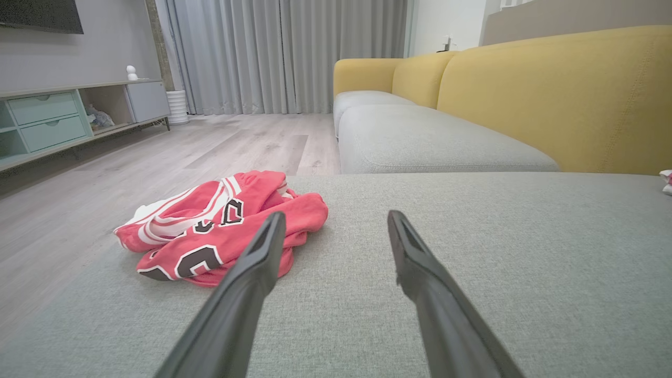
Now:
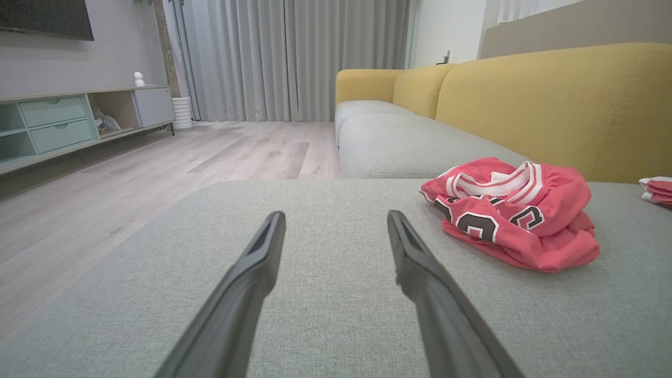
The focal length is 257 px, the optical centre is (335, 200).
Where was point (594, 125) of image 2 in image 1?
[606, 114]
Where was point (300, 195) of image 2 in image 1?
[299, 194]
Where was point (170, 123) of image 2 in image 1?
[165, 117]
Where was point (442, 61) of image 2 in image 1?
[442, 48]
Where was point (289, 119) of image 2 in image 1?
[286, 112]
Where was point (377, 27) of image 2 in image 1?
[375, 14]
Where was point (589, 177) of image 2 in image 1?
[600, 168]
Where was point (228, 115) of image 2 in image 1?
[224, 109]
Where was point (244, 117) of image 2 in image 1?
[241, 110]
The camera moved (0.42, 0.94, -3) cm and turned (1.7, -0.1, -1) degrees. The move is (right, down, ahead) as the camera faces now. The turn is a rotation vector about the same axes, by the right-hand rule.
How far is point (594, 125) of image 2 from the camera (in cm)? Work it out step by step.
Same point in image 1: (606, 114)
Lens distortion: too large to triangulate
Depth by eye ≈ 63.3 cm
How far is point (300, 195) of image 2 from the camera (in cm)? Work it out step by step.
Same point in image 1: (299, 194)
Lens distortion: small
Without the rotation = (299, 194) rotated by (-1.7, 0.1, 1) degrees = (300, 201)
Parallax in y = 201 - 195 = 6 px, too small to triangulate
Depth by eye ≈ 42.3 cm
